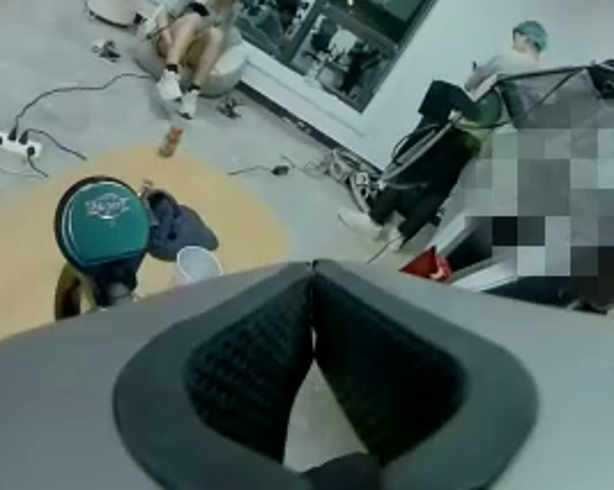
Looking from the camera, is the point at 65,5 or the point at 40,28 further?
the point at 65,5

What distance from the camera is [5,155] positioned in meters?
1.016

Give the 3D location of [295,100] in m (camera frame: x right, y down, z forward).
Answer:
(-0.110, -1.290, 2.944)

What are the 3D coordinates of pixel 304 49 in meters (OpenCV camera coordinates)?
(-0.028, -1.878, 2.998)

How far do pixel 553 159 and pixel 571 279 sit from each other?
0.086 metres

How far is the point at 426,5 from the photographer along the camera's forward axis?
255.2 centimetres

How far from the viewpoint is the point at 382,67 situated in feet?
9.709

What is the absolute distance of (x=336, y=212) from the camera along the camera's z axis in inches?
88.83

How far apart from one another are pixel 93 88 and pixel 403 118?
2.594 metres

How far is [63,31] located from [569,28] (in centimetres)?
418.5

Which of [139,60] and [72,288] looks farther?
[139,60]

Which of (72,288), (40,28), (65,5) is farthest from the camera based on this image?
(65,5)

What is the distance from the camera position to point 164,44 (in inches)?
75.36

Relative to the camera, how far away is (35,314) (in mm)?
435

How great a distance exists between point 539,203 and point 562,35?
3.459m

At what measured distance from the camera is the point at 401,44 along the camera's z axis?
280.8 centimetres

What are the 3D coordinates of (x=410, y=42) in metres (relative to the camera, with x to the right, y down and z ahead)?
(0.961, -1.753, 2.651)

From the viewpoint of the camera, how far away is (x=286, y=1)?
109.33 inches

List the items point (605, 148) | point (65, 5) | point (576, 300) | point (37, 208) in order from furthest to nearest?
point (65, 5), point (37, 208), point (576, 300), point (605, 148)

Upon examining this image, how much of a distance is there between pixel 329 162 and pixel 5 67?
2.282m

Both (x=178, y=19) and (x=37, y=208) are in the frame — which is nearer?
(x=37, y=208)

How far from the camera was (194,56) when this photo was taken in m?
2.019

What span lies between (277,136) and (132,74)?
3.875ft
